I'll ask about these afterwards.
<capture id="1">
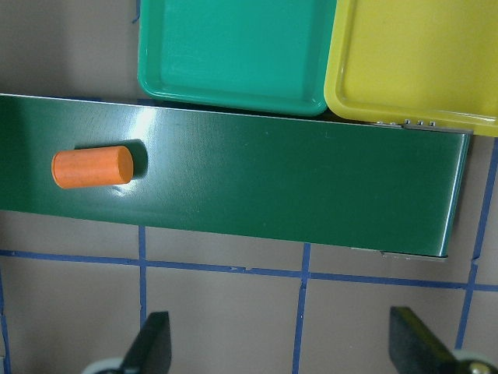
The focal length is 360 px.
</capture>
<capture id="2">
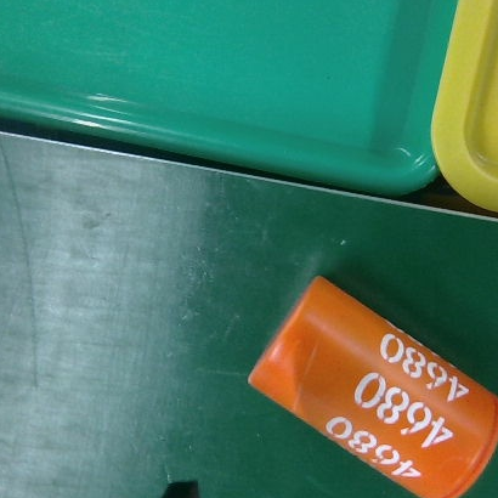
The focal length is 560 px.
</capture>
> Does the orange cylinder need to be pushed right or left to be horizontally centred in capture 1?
Right
